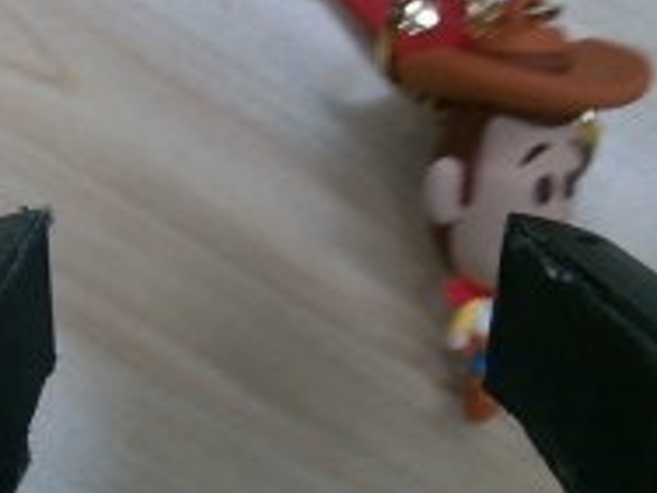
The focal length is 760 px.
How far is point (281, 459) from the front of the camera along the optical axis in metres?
0.150

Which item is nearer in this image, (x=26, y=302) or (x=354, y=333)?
(x=26, y=302)

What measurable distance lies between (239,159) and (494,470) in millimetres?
80

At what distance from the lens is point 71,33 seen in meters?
0.146

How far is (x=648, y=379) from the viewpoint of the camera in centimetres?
7.6

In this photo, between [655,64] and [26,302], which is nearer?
[26,302]

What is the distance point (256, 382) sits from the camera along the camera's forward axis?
15.0 centimetres

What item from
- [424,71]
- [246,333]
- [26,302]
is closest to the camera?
[26,302]

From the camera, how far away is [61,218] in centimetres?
14.4

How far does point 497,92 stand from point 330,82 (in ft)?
0.134

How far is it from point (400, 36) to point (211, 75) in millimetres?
38

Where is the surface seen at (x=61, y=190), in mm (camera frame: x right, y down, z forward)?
(-53, -11, 144)

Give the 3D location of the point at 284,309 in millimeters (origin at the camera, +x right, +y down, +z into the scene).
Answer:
(-9, 12, 151)

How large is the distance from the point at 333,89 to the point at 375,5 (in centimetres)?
1.8

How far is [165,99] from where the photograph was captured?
149 millimetres

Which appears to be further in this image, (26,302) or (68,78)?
(68,78)

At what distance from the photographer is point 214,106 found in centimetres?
15.0

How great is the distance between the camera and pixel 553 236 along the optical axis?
0.315ft

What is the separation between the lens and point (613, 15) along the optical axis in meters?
0.166

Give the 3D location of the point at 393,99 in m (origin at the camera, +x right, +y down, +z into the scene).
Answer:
(0.012, -0.030, 0.157)

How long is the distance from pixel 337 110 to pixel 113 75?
0.045 m

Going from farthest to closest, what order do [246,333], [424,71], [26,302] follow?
[246,333], [424,71], [26,302]
